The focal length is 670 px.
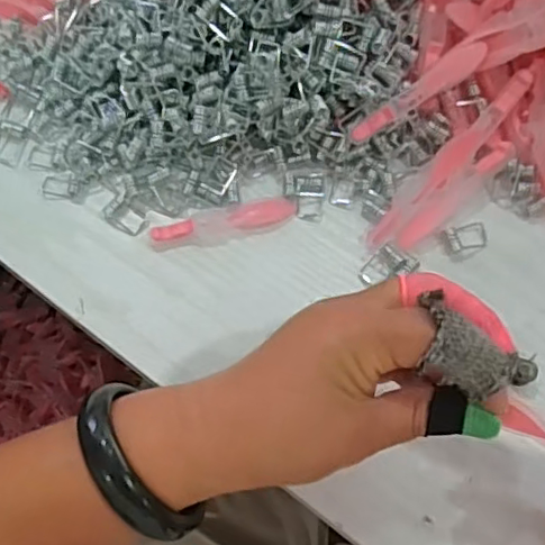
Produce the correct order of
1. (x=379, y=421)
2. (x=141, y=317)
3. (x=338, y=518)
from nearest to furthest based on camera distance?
(x=379, y=421) → (x=338, y=518) → (x=141, y=317)

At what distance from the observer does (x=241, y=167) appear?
378 millimetres

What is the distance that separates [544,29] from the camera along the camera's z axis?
0.34 m

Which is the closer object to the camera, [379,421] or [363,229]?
[379,421]

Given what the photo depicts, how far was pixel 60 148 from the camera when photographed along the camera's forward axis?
38.5 cm

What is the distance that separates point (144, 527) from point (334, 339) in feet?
0.36

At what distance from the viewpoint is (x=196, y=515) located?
280mm

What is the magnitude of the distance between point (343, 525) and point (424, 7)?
0.27m

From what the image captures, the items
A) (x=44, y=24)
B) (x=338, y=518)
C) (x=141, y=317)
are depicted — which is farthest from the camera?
(x=44, y=24)

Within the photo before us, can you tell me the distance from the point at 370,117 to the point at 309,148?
0.04 metres

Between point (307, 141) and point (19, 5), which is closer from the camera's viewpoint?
point (307, 141)

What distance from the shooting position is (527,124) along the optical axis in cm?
37.1

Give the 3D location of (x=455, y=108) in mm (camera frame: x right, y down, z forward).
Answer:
(98, -88, 378)

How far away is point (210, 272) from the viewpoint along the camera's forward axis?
35.7 centimetres

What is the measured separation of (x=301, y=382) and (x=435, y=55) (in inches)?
8.31

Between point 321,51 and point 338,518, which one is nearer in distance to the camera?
point 338,518

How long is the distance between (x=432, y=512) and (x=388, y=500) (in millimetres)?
21

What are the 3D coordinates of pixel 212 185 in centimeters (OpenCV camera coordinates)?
(-3.3, -4.7, 37.4)

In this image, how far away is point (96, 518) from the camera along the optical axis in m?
0.27

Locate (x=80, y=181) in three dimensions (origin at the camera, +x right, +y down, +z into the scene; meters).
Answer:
(-0.107, -0.050, 0.376)

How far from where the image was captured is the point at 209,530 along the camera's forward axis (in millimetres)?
440

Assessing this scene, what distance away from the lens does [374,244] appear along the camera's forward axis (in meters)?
0.36

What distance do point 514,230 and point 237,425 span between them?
0.651ft
